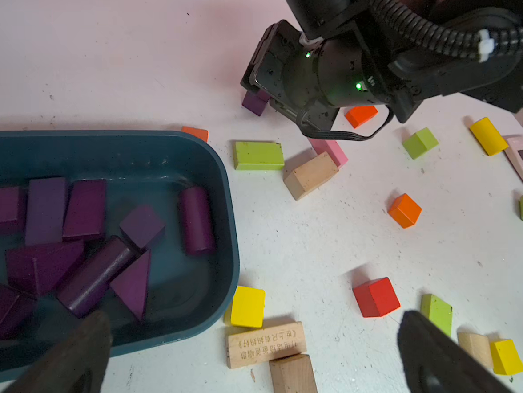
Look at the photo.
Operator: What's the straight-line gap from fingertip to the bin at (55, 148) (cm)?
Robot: 24.4 centimetres
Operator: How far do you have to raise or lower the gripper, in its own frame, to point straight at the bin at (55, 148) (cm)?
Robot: down by 2.0 centimetres
